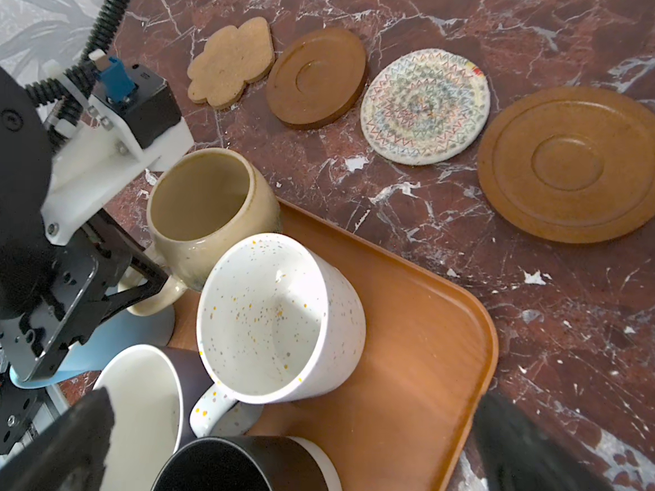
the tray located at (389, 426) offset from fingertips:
right 7 centimetres, down 16 centimetres, forward 10 centimetres
